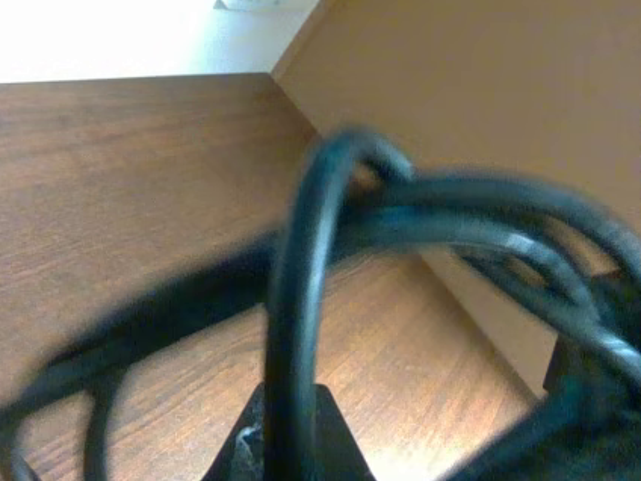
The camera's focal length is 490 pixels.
Between pixel x=410, y=407 and pixel x=18, y=247, the one that lies farther from the camera is pixel x=410, y=407.
In this image, the depth of pixel x=213, y=159 is roughly 70.3 centimetres.
The estimated depth of pixel x=89, y=182 from the camera is 54.9 centimetres.
The z-distance from the camera to pixel x=233, y=85 is 85.2 centimetres.
Measured from the camera, the farther of pixel x=597, y=434 and pixel x=89, y=132 is pixel x=89, y=132.
A string stretched from pixel x=18, y=247 to pixel x=410, y=407 would measure 49.6 centimetres.
A straight line from pixel x=597, y=434 to pixel x=213, y=159 would be 65.7 centimetres long.
